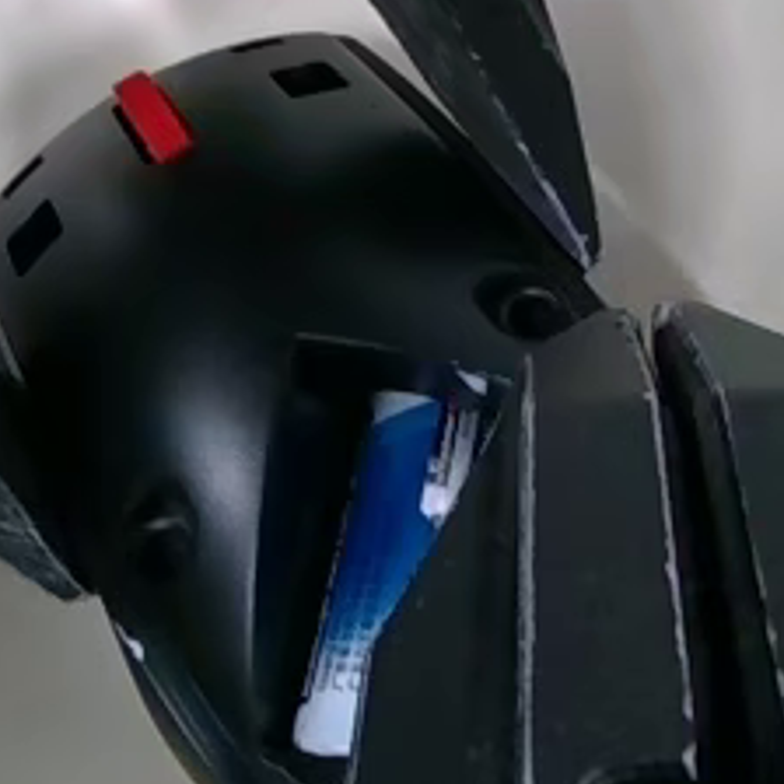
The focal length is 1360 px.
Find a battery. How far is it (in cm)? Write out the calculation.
Pixel: (386, 551)
Endpoints: (338, 756), (432, 397)
Size in the image = sqrt((432 - 338)^2 + (756 - 397)^2) = 371 px
Actual size: about 3.3 cm
Depth = focal length * actual size / size in the image = 1360 * 3.3 / 371 = 12.1 cm
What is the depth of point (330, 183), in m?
0.14
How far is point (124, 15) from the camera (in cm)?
20.3
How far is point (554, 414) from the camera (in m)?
0.07
